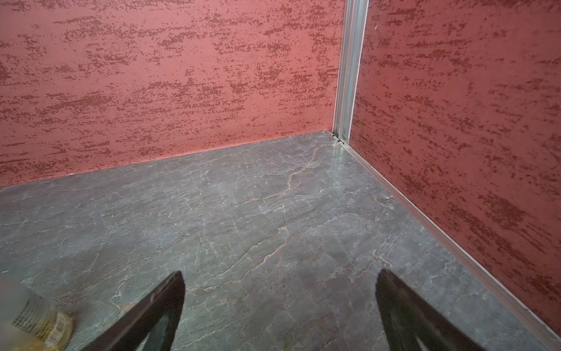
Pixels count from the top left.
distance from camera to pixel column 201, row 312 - 0.194 m
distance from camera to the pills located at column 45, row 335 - 0.167 m
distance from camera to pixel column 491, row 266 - 0.246 m
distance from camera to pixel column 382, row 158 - 0.408 m
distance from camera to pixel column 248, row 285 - 0.211 m
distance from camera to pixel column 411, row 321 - 0.070 m
